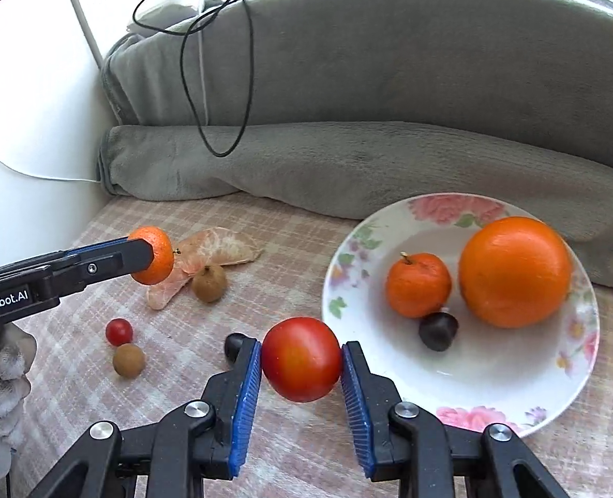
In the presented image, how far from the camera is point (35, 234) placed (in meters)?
0.335

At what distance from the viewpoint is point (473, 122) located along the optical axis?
0.683ft

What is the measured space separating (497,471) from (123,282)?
32.9cm

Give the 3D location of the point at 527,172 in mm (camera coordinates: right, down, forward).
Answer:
(160, -57, 186)

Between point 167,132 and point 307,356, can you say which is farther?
point 167,132

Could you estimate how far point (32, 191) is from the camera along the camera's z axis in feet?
1.049

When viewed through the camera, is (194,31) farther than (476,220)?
Yes

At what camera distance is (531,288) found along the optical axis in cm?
13.5

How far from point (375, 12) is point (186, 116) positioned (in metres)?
0.266

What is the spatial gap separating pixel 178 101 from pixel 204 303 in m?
0.261

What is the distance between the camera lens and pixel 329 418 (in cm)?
16.5

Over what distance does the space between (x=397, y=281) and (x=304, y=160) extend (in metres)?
0.134

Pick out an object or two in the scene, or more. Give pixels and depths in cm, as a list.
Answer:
- red tomato (302, 358): 10.6 cm
- flowered plate (492, 382): 14.5 cm

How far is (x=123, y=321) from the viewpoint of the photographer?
0.755ft

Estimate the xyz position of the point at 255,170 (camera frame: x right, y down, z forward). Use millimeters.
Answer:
(-46, -72, 284)

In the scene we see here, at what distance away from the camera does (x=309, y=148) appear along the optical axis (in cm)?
25.8

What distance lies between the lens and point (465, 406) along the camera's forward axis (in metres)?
0.133

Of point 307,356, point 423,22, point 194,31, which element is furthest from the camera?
point 194,31
